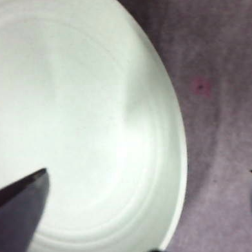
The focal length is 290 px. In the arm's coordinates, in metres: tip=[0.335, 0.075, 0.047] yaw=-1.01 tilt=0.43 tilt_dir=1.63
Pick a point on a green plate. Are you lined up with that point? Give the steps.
Green plate: pixel (58, 115)
Where the gripper would land: (172, 158)
Error right in the image ≈ -0.080 m
Error up in the image ≈ 0.019 m
Image right, in the arm's axes = (cos(yaw), sin(yaw)) = (cos(-1.01), sin(-1.01)) = (0.532, -0.847)
Image up, in the arm's axes = (-sin(yaw), cos(yaw)) = (0.847, 0.532)
Move = error right * image right + error up * image up = -0.080 * (0.532, -0.847) + 0.019 * (0.847, 0.532) = (-0.026, 0.078) m
New position = tip + move = (0.335, 0.075) + (-0.026, 0.078) = (0.309, 0.153) m
Distance to move = sqrt((-0.026)^2 + 0.078^2) = 0.082 m
Lined up (within 0.02 m)? 0.082 >= 0.02, so no
